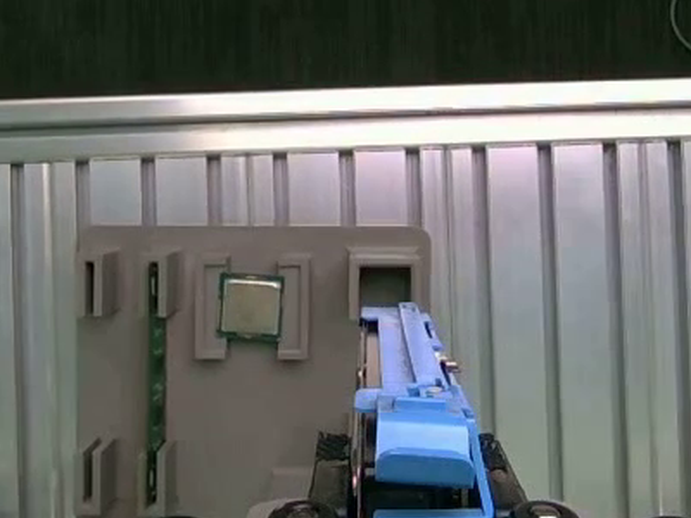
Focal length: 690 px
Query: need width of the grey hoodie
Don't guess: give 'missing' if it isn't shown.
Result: missing
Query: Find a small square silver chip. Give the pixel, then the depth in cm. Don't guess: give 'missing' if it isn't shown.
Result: 251,308, 38.5 centimeters
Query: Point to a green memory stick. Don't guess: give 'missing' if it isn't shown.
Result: 158,353
